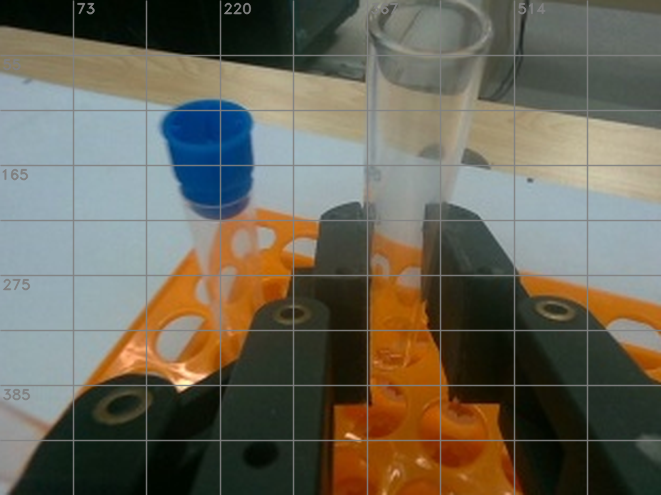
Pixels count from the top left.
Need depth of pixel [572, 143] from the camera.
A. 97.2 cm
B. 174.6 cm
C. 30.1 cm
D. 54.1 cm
C

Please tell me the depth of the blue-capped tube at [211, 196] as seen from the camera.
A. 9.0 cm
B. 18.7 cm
A

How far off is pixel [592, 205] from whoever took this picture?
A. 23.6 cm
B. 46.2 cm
A

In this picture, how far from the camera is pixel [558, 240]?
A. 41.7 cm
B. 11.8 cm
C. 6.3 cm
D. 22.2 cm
D

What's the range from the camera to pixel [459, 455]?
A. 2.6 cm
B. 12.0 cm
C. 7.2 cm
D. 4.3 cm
B

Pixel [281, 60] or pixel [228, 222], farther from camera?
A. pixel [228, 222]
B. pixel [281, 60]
B

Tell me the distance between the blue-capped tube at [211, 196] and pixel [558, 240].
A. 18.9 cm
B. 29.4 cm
A

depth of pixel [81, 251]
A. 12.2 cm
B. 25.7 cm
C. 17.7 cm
B

